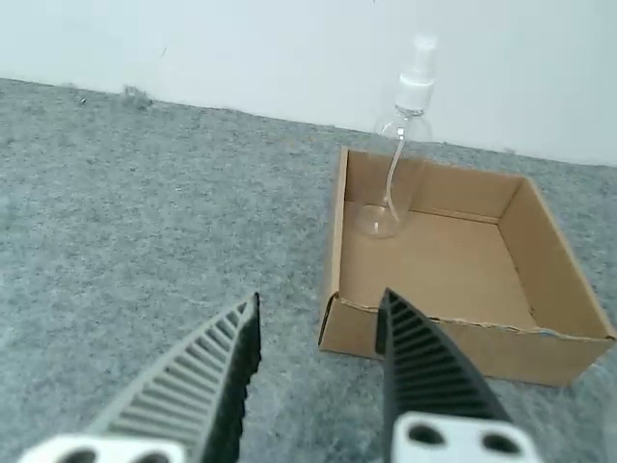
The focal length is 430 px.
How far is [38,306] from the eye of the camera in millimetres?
266

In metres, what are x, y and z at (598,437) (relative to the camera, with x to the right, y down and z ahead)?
(0.166, 0.116, 0.246)

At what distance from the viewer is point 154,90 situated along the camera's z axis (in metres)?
0.468

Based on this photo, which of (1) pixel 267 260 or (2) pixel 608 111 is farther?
(2) pixel 608 111

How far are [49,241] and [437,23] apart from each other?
0.377 m

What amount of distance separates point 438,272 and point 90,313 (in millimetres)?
240

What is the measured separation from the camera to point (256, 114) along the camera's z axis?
1.569 ft

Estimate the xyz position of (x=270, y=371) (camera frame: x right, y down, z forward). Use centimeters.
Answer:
(-2.1, 8.0, 25.2)

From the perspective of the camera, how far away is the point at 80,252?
0.302 meters

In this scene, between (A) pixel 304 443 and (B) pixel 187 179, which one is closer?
(A) pixel 304 443

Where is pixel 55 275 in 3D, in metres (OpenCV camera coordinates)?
(-0.164, 0.027, 0.285)

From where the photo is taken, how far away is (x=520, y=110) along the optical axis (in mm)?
457

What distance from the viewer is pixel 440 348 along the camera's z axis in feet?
0.304

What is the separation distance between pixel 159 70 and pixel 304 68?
15.1cm

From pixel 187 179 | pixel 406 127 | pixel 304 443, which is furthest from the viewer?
pixel 187 179

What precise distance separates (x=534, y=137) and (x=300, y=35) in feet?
0.900

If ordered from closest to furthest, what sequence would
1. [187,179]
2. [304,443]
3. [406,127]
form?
[304,443] < [406,127] < [187,179]

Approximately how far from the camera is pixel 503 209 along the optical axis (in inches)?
14.48

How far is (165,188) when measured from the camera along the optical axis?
0.364 metres

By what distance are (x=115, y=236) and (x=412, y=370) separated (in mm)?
281

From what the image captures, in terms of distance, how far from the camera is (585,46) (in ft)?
1.342

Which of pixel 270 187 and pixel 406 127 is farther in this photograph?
pixel 270 187

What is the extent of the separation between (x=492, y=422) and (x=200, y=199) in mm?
316
